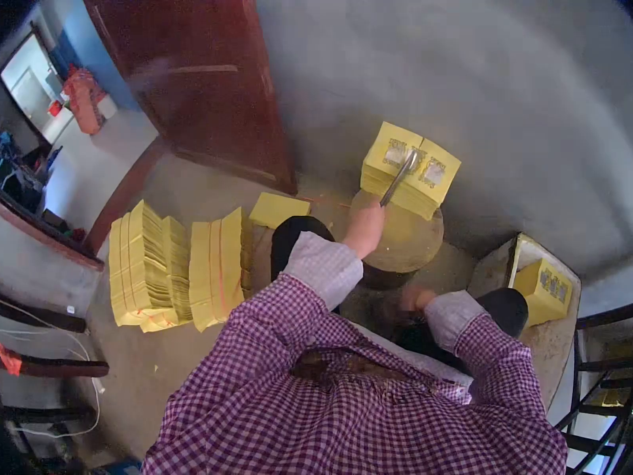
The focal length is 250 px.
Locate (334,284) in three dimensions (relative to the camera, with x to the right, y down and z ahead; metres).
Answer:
(0.027, 0.072, 0.368)

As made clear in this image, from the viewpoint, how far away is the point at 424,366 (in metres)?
0.390

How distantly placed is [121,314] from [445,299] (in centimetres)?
98.9

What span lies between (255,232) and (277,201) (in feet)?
0.500

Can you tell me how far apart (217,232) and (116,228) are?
0.486 meters

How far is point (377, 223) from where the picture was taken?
45.6cm

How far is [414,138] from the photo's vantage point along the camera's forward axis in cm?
53.2

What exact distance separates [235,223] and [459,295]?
743mm

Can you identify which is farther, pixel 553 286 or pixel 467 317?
pixel 553 286

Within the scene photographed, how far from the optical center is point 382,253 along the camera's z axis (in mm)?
587

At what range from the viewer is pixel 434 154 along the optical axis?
51.9 centimetres

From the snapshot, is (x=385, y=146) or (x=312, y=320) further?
(x=385, y=146)

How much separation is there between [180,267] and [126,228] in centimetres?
28.3

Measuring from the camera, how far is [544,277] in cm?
52.8

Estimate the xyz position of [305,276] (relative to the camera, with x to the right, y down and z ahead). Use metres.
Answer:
(-0.017, 0.058, 0.361)

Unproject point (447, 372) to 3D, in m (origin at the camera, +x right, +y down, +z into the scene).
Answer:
(0.255, 0.267, 0.375)

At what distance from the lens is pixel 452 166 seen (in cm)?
50.6

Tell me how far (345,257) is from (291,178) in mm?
604

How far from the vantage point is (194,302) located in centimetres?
76.8

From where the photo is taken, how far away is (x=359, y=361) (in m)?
0.383
